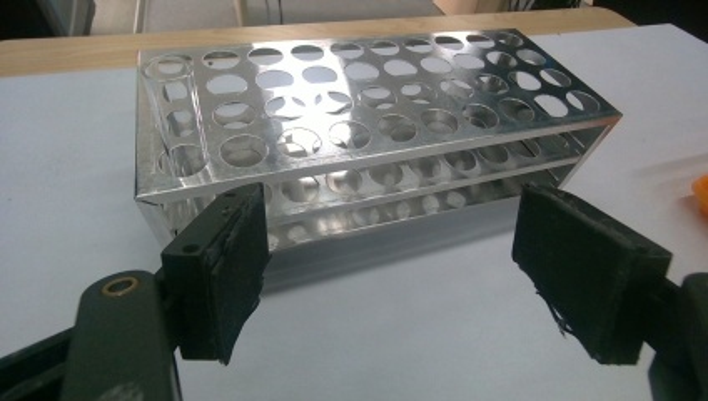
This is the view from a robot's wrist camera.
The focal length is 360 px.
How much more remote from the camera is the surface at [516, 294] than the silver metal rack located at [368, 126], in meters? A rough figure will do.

0.04

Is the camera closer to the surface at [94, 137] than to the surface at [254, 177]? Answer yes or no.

no

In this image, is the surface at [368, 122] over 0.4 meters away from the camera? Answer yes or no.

no

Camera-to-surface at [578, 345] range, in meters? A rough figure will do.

0.19

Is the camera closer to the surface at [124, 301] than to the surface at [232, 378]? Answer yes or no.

yes

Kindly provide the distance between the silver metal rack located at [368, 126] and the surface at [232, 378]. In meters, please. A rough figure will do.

0.13

